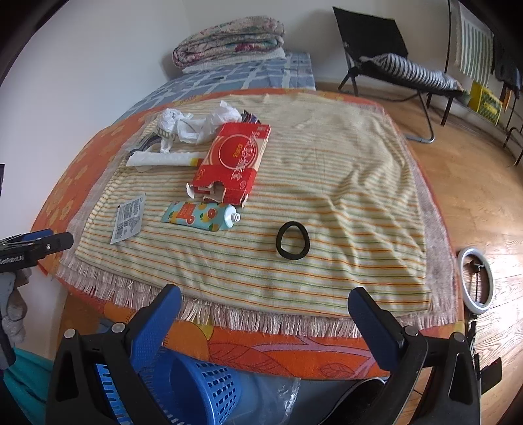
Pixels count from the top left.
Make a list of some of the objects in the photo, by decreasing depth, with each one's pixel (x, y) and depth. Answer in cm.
- white plastic bag: [188, 129]; 30.9 cm
- white plastic tube: [138, 158]; 29.1 cm
- red cardboard box: [227, 174]; 24.4 cm
- black hair tie: [286, 255]; 19.4 cm

